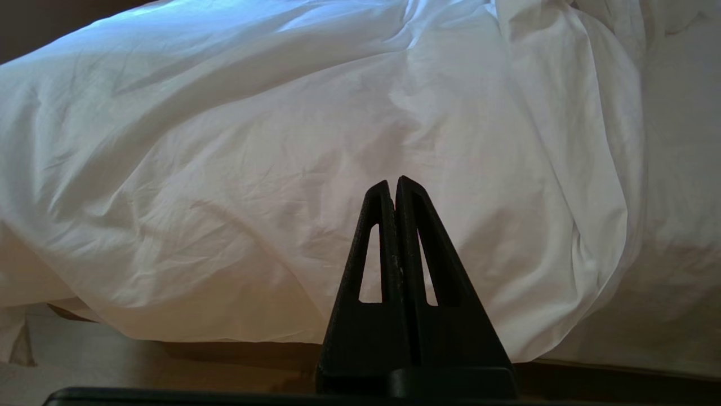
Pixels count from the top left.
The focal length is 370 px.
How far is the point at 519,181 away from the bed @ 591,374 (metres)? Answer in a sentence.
Taking depth into account, the point at 519,181 and the bed @ 591,374 are 0.369 m apart.

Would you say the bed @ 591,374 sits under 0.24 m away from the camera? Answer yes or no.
no

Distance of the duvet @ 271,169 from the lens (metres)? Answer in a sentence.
The distance from the camera to the duvet @ 271,169 is 0.374 m.

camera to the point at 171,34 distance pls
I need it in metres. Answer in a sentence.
Relative to the camera, the point at 171,34 sits at a depth of 0.588 m.

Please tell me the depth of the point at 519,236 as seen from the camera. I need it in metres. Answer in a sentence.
The point at 519,236 sits 0.324 m from the camera.

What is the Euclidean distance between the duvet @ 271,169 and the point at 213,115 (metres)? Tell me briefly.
Straight-line distance, the duvet @ 271,169 to the point at 213,115: 0.116 m.

